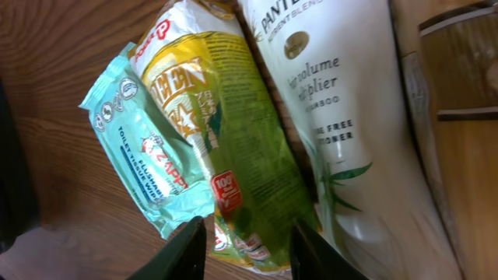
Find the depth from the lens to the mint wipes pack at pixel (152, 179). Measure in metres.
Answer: 0.170 m
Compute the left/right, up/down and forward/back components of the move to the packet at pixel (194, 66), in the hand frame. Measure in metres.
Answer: left by 0.021 m, then up by 0.055 m, then forward by 0.034 m
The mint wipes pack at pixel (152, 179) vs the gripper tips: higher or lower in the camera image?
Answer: higher
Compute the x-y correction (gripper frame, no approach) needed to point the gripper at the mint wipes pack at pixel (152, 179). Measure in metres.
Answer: left by 0.064 m, then down by 0.024 m
